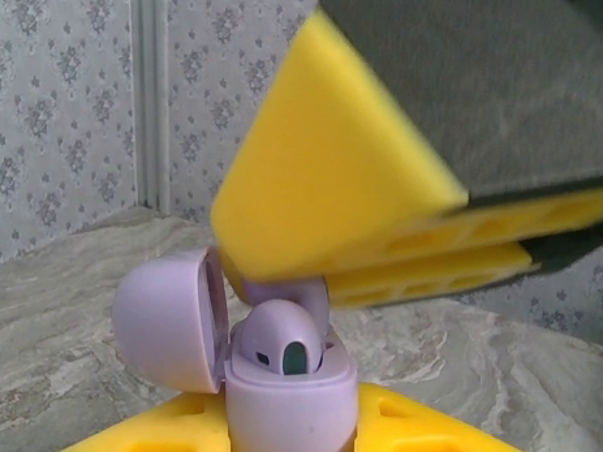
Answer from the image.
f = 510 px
Q1. need distance the spot at 543,321 to the upright lavender charging case at pixel 289,413
A. 703 millimetres
B. 1492 millimetres
A1. A

Q2. Estimate the distance that separates the spot at 443,331 and the spot at 42,295.
A. 1165 millimetres
B. 737 millimetres
C. 466 millimetres
A2. C

Q3. Quick one: depth of the spot at 42,295?
A. 575 millimetres
B. 933 millimetres
C. 354 millimetres
A3. A

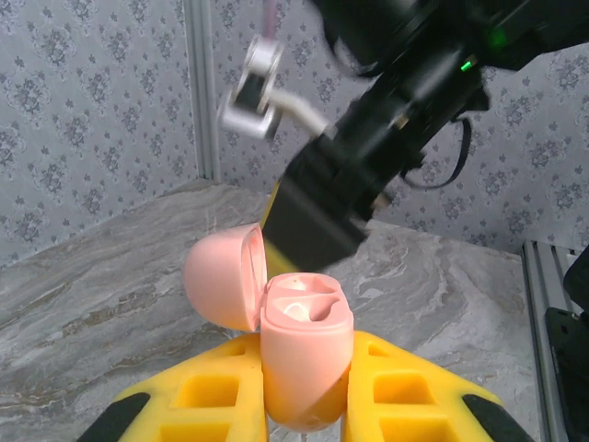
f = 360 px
Q4. need distance the pink case at pixel 306,354 to the spot at 384,249
A. 1304 millimetres
B. 1944 millimetres
C. 586 millimetres
D. 874 millimetres
A4. C

Q5. Estimate the distance that separates the spot at 495,38 and the spot at 260,28.
A. 1353 millimetres
B. 675 millimetres
C. 956 millimetres
A5. B

Q6. Quick one: depth of the spot at 381,232?
A. 978 millimetres
B. 684 millimetres
C. 478 millimetres
A6. B

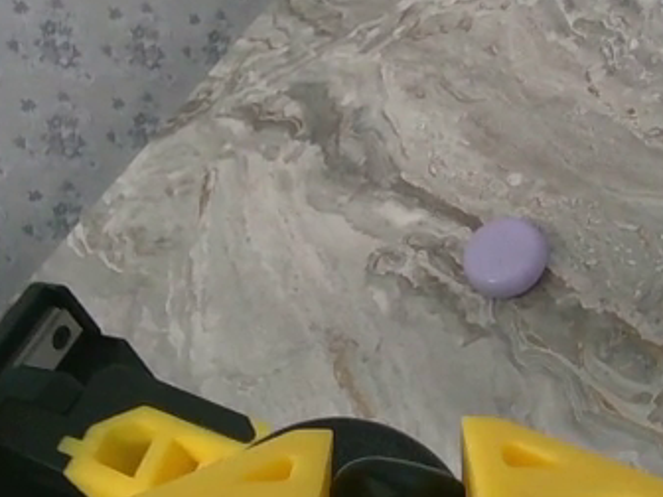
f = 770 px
Q7. need distance the spot at 403,253 to the spot at 168,391
A. 341 millimetres
B. 175 millimetres
A7. A

Q8. Estimate the distance that separates the spot at 419,48 and the spot at 170,304.
A. 865 millimetres
B. 275 millimetres
C. 488 millimetres
D. 155 millimetres
A8. B

Q9. Quick one: depth of the spot at 403,253?
A. 130 millimetres
B. 504 millimetres
C. 256 millimetres
D. 993 millimetres
A9. B

